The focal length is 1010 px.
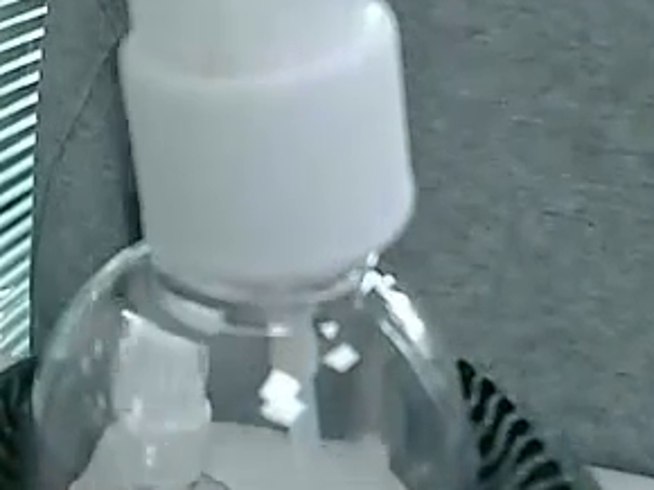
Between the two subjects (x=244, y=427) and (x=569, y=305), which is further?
(x=569, y=305)

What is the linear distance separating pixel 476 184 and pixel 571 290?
0.05 m

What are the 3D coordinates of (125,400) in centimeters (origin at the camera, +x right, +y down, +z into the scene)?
(-2.0, 1.5, 9.9)

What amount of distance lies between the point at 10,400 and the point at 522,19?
0.938ft

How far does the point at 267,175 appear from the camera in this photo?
3.36 inches

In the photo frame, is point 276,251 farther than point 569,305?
No

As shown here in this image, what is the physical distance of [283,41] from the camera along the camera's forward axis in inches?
3.21

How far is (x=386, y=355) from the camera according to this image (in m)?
0.10

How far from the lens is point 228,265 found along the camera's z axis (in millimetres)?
91

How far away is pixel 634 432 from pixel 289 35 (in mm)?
345

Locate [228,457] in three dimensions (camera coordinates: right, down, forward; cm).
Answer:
(-0.9, 2.0, 9.9)

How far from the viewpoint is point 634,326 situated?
0.39 m

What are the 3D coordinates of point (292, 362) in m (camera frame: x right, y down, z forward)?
(-0.003, 0.011, 0.097)

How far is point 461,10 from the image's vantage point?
0.37 metres

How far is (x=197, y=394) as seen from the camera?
9.8 centimetres

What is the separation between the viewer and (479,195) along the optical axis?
392mm

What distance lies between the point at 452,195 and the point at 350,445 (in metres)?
0.30

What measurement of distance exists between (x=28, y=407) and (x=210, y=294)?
3.1 centimetres

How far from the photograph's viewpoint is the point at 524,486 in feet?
0.34
